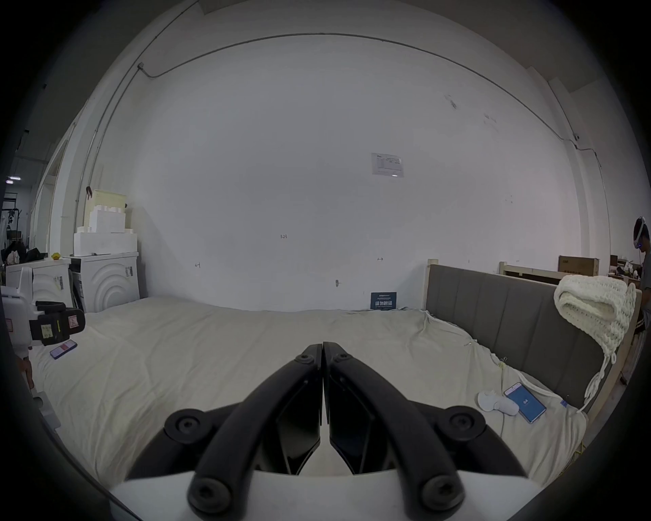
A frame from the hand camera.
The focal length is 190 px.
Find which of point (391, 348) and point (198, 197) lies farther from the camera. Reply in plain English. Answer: The farther one is point (198, 197).
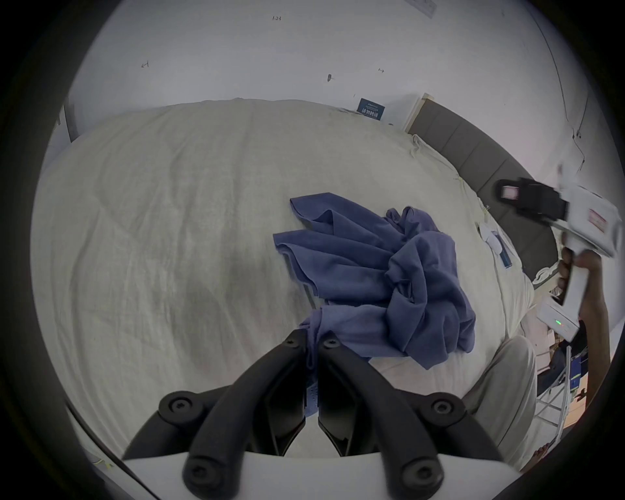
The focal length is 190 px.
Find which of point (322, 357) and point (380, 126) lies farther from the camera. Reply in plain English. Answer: The farther one is point (380, 126).
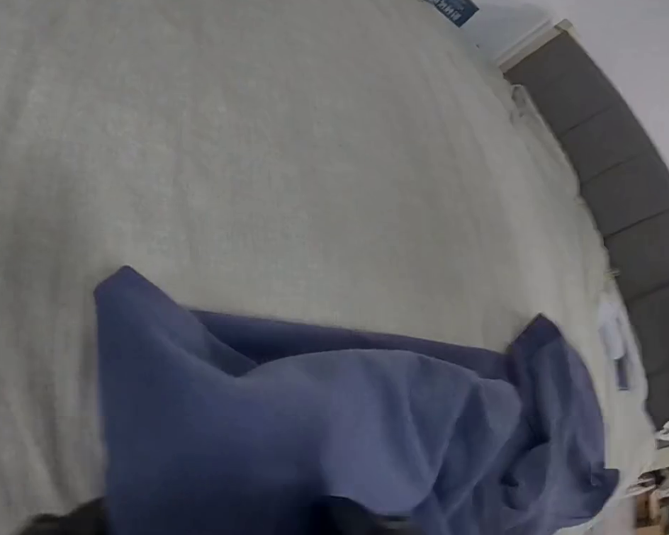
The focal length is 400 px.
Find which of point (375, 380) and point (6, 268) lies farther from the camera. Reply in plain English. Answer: The farther one is point (375, 380).
